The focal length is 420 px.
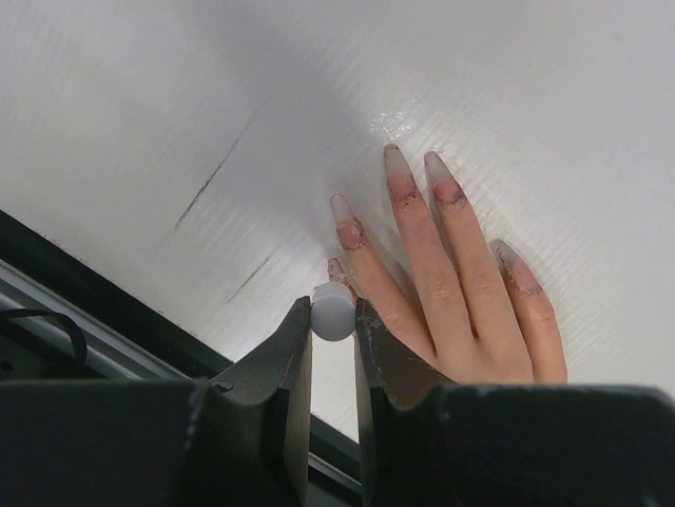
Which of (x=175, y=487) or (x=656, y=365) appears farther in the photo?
(x=656, y=365)

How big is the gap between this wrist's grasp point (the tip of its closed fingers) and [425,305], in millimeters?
42

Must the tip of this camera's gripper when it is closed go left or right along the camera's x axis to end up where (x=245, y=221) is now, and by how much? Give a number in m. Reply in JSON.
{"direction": "left", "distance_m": 0.040}

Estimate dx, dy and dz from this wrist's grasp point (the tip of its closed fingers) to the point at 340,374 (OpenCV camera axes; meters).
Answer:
(0.002, 0.043, 0.067)

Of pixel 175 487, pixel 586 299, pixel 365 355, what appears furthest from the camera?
pixel 586 299

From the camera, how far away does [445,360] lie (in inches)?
6.80

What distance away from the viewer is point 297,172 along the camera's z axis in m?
0.175

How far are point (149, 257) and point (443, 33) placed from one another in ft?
0.511

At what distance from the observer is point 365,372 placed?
0.276 ft

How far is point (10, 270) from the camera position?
20.3 centimetres

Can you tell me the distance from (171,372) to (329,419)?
0.091m

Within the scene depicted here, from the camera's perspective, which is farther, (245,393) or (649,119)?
(649,119)

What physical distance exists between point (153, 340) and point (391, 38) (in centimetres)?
18.2

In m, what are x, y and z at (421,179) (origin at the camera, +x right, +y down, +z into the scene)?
(0.034, -0.034, 0.174)

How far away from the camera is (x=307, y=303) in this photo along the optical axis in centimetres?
13.8

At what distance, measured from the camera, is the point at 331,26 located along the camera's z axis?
0.508 feet

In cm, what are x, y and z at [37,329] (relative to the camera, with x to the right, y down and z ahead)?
(-15.0, 3.4, 20.3)

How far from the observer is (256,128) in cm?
16.8

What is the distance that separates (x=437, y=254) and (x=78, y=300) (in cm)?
18.0

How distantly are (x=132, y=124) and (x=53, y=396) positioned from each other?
16.0 centimetres

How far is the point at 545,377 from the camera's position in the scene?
0.616ft

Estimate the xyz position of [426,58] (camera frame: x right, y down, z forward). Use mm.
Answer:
(34, -78, 159)

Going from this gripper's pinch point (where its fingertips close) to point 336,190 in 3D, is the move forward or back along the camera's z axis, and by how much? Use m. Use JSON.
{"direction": "forward", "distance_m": 0.028}

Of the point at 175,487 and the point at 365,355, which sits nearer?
the point at 175,487

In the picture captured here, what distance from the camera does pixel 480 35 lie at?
15.6 centimetres

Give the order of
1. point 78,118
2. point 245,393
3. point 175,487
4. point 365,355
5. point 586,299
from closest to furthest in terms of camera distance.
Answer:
point 175,487 → point 245,393 → point 365,355 → point 78,118 → point 586,299

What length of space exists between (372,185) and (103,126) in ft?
0.371
